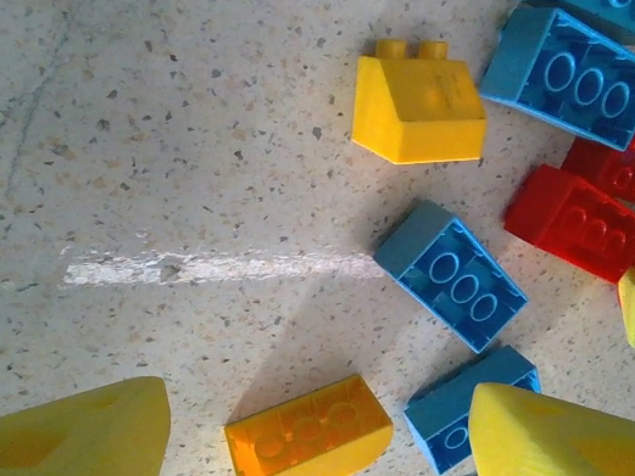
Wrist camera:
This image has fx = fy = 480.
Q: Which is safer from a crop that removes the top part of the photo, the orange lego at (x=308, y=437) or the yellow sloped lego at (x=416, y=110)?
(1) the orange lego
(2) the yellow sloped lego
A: (1)
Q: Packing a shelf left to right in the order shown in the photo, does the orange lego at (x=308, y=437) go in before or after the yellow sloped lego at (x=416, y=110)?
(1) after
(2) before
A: (2)
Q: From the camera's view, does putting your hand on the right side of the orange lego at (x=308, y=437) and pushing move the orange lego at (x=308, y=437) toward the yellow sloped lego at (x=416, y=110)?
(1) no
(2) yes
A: (1)
